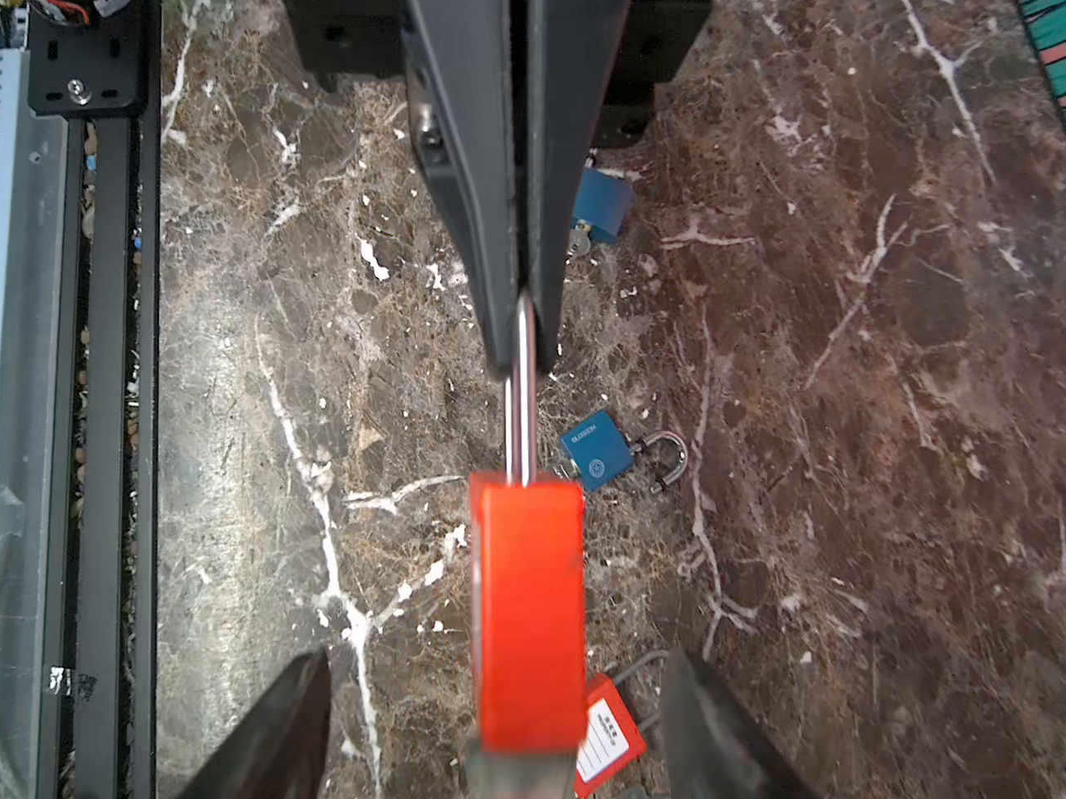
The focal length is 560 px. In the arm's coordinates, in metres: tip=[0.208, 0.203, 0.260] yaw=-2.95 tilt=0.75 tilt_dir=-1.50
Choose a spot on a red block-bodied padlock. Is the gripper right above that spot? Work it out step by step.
Red block-bodied padlock: at (528, 600)
Where the gripper would land: (479, 670)
Offset right in the image ≈ 0.009 m
Offset up in the image ≈ 0.011 m
Image right, in the arm's axes = (cos(yaw), sin(yaw)) = (cos(-2.95), sin(-2.95)) = (-0.982, -0.190)
Image up, in the arm's axes = (-sin(yaw), cos(yaw)) = (0.190, -0.982)
Move = offset right × image right + offset up × image up = 0.009 × (-0.982, -0.190) + 0.011 × (0.190, -0.982) = (-0.007, -0.013) m
New position = tip + move = (0.208, 0.203) + (-0.007, -0.013) = (0.201, 0.190) m
Distance to move = √((-0.007)² + (-0.013)²) = 0.015 m
Lined up (within 0.02 m)? 0.015 < 0.02, so yes
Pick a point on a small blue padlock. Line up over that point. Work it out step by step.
Small blue padlock: at (597, 446)
Where the gripper would land: (479, 670)
Offset right in the image ≈ 0.096 m
Offset up in the image ≈ 0.071 m
Image right, in the arm's axes = (cos(yaw), sin(yaw)) = (cos(-2.95), sin(-2.95)) = (-0.982, -0.190)
Image up, in the arm's axes = (-sin(yaw), cos(yaw)) = (0.190, -0.982)
Move = offset right × image right + offset up × image up = 0.096 × (-0.982, -0.190) + 0.071 × (0.190, -0.982) = (-0.081, -0.088) m
New position = tip + move = (0.208, 0.203) + (-0.081, -0.088) = (0.127, 0.115) m
Distance to move = √((-0.081)² + (-0.088)²) = 0.120 m
Lined up already (within 0.02 m)? 0.120 ≥ 0.02, so no
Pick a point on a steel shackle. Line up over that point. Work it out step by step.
Steel shackle: at (520, 421)
Where the gripper would land: (479, 670)
Offset right in the image ≈ 0.008 m
Offset up in the image ≈ 0.043 m
Image right, in the arm's axes = (cos(yaw), sin(yaw)) = (cos(-2.95), sin(-2.95)) = (-0.982, -0.190)
Image up, in the arm's axes = (-sin(yaw), cos(yaw)) = (0.190, -0.982)
Move = offset right × image right + offset up × image up = 0.008 × (-0.982, -0.190) + 0.043 × (0.190, -0.982) = (0.000, -0.044) m
New position = tip + move = (0.208, 0.203) + (0.000, -0.044) = (0.208, 0.159) m
Distance to move = √(0.000² + (-0.044)²) = 0.044 m
Lined up already (within 0.02 m)? 0.044 ≥ 0.02, so no
